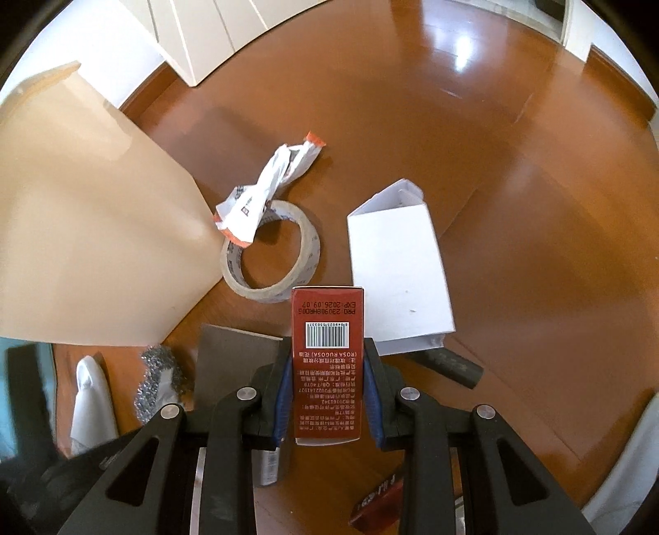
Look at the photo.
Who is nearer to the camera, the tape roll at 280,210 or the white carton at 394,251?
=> The white carton, I think.
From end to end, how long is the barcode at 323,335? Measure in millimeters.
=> 18 mm.
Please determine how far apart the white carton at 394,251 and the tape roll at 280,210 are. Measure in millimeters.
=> Estimated: 131 mm.
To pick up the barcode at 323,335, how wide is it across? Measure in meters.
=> Around 0.011 m, I'd say.
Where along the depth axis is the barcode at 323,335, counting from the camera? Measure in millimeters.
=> Roughly 104 mm from the viewpoint.
